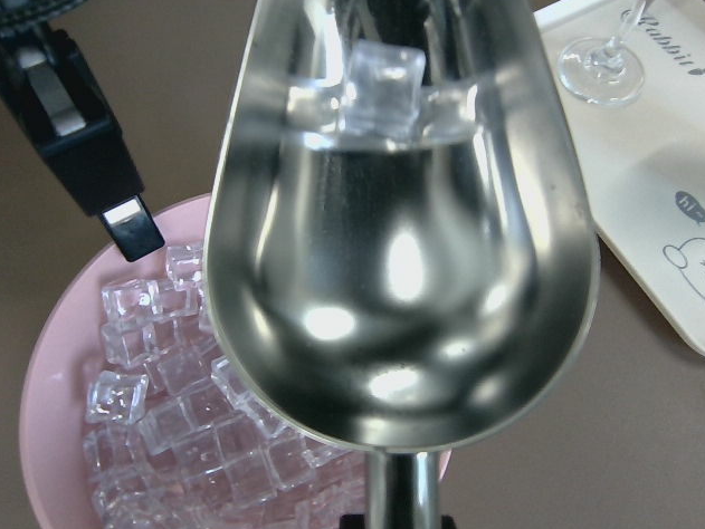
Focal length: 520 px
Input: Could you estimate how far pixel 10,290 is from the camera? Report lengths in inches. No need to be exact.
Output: That's 14 inches.
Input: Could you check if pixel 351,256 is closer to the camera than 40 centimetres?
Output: yes
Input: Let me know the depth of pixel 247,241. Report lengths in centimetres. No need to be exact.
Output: Depth: 19 centimetres.
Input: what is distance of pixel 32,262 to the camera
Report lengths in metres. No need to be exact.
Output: About 0.36 metres.
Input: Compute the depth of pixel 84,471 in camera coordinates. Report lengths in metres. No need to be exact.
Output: It's 0.24 metres away.
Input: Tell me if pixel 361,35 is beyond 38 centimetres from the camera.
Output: no
